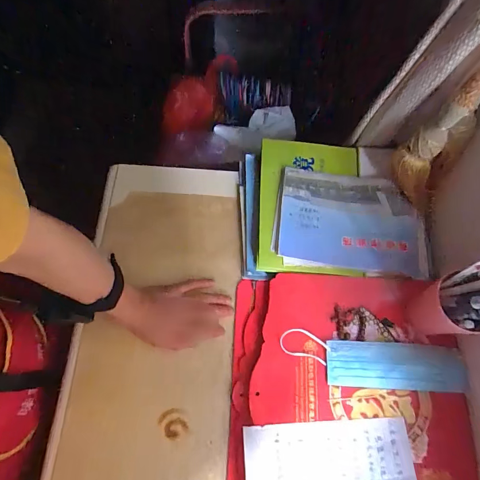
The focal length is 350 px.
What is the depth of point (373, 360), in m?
0.460
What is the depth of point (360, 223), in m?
0.518
